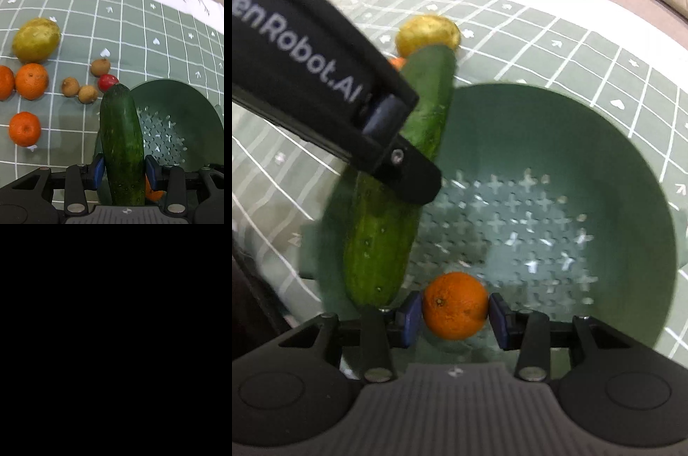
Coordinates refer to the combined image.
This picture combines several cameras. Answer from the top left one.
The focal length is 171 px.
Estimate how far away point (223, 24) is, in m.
0.41
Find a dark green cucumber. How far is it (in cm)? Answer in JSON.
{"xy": [121, 139], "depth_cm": 12.7}
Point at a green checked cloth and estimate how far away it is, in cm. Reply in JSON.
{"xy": [149, 22], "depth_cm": 30.0}
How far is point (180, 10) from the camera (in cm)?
34.3
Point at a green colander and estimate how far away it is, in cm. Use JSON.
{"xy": [194, 111], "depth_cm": 24.2}
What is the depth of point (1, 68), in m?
0.17
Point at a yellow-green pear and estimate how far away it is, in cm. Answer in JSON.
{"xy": [35, 39], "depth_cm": 16.7}
